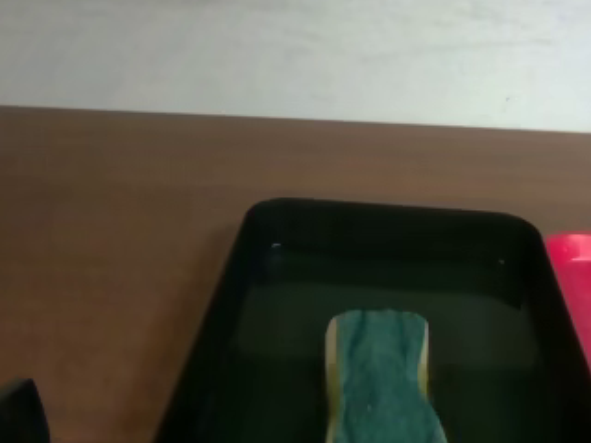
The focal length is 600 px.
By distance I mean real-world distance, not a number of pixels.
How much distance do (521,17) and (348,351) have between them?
15.84 inches

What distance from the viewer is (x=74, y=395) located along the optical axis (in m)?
0.322

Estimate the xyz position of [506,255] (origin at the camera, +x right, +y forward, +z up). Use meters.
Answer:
(0.141, 0.390, -0.023)

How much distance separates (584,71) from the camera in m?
0.566

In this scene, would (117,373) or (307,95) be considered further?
(307,95)

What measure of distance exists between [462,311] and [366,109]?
30.6cm

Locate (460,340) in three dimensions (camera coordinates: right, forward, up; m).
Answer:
(0.096, 0.344, -0.069)

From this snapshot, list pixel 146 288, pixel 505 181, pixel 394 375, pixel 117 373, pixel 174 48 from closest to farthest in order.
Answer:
pixel 394 375 → pixel 117 373 → pixel 146 288 → pixel 505 181 → pixel 174 48

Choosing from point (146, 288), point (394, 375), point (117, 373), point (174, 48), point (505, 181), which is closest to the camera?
point (394, 375)

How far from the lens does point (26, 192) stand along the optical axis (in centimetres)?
50.4

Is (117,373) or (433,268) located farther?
(433,268)

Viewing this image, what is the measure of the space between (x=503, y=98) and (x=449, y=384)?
1.220 feet

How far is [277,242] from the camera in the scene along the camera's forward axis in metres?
0.414

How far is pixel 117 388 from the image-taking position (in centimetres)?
32.6

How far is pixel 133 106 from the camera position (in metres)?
0.649

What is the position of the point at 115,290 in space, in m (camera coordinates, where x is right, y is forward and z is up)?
(-0.114, 0.395, -0.044)

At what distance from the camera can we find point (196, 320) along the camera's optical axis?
0.370 m

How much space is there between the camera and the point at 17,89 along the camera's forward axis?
65.5 centimetres

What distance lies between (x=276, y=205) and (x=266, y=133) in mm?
212

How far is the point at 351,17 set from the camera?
569 mm

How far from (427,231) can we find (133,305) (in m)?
0.194

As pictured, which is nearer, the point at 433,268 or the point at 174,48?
the point at 433,268

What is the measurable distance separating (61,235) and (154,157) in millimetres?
132
